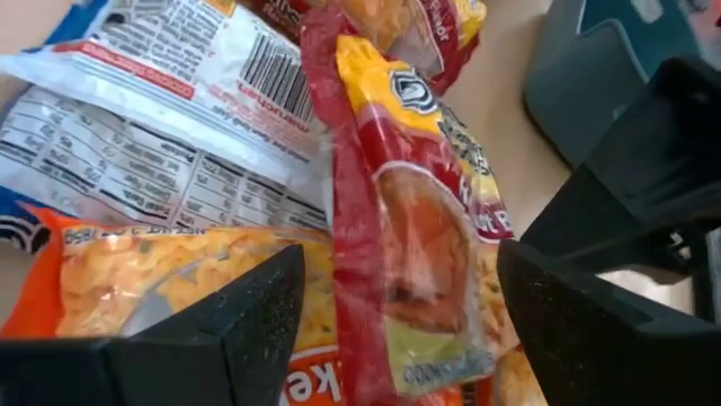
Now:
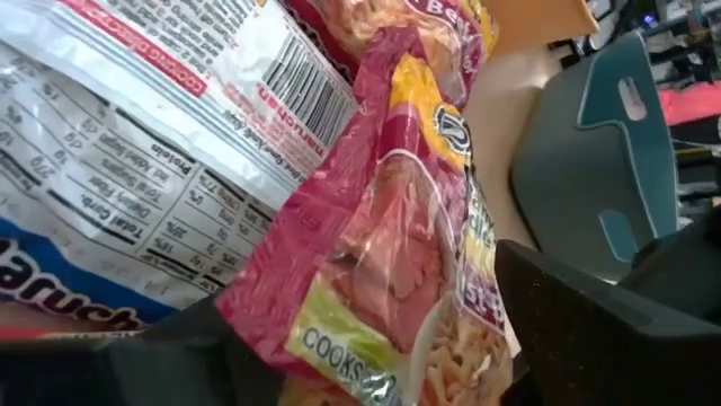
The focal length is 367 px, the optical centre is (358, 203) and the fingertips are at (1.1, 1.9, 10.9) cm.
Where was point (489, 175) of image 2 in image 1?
[499, 101]
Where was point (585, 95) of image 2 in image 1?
[584, 4]
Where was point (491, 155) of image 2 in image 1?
[500, 81]
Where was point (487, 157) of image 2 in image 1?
[495, 83]
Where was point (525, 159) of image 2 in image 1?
[534, 78]
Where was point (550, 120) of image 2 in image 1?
[553, 35]
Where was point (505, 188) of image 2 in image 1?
[518, 108]
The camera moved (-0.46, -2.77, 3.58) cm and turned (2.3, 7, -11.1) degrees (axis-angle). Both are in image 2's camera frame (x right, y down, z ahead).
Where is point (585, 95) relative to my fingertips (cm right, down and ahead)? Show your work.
Same point in image 1: (584, 4)
Lens distortion: small
With the camera's turn undone = (584, 4) rotated by (-2.3, -7, 11.1) degrees = (552, 74)
Parallax in x = 552 - 585 = -33 px
Pixels from centre = 552 - 358 = 194 px
Depth = (focal length × move right - pixels from centre × move ahead) / parallax = (367 × (-0.46) - 194 × 3.58) / (-33) = (-168.82 - 694.52) / (-33) = -863.34 / (-33) = 26.2 cm
Right of the camera = (x - centre x) × depth / focal length = (585 - 358) × 26.2 / 367 = 16.2 cm
Down from the camera = (y - centre y) × depth / focal length = (95 - 203) × 26.2 / 367 = -7.7 cm
From the fingertips = (right, down, depth) - fingertips = (16.2, -7.7, 26.2) - (1.1, 1.9, 10.9) = (15.1, -9.6, 15.3) cm
Is that point where the fingertips would close? no
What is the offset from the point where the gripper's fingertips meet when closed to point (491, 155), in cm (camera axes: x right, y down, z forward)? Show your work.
Same point in image 1: (500, 81)
Lens distortion: small
With the camera's turn undone = (500, 81) rotated by (-2.3, -7, 11.1) degrees = (468, 125)
Parallax in y = 125 - 155 = -30 px
Pixels from centre = 125 - 203 = -78 px
Depth = (focal length × move down - pixels from centre × move ahead) / parallax = (367 × (-2.77) - (-78) × 3.58) / (-30) = (-1016.59 - (-279.24)) / (-30) = -737.35 / (-30) = 24.6 cm
Right of the camera = (x - centre x) × depth / focal length = (491 - 358) × 24.6 / 367 = 8.9 cm
Down from the camera = (y - centre y) × depth / focal length = (155 - 203) × 24.6 / 367 = -3.2 cm
From the fingertips = (right, down, depth) - fingertips = (8.9, -3.2, 24.6) - (1.1, 1.9, 10.9) = (7.8, -5.1, 13.7) cm
Is that point where the fingertips would close? no
